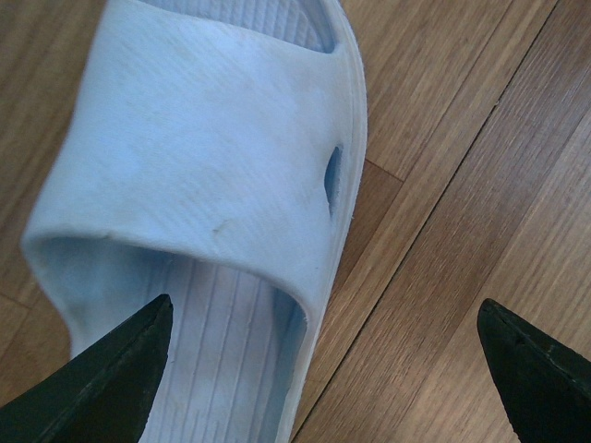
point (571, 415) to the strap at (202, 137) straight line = 3.8 inches
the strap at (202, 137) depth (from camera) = 3.5 inches
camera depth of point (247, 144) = 3.6 inches
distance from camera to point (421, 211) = 6.1 inches
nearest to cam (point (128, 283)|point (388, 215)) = point (128, 283)
